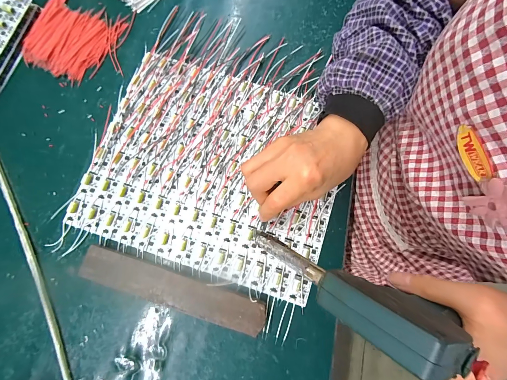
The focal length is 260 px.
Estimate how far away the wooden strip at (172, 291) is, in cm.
27.7
